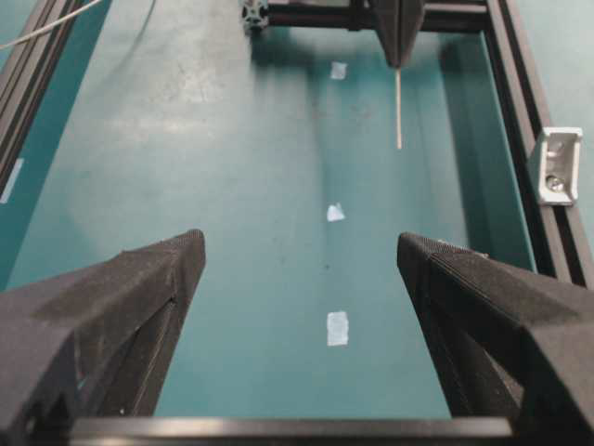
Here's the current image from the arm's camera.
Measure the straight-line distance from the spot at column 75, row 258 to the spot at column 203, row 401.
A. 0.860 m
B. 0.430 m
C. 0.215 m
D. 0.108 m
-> D
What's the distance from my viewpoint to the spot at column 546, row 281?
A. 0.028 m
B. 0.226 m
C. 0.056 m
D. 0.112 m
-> D
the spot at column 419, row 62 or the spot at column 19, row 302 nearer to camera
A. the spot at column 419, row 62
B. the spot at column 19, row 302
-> B
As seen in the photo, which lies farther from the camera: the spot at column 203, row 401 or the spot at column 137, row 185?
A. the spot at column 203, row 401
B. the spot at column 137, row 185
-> B
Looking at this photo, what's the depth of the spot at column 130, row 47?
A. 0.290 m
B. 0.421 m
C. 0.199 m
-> B
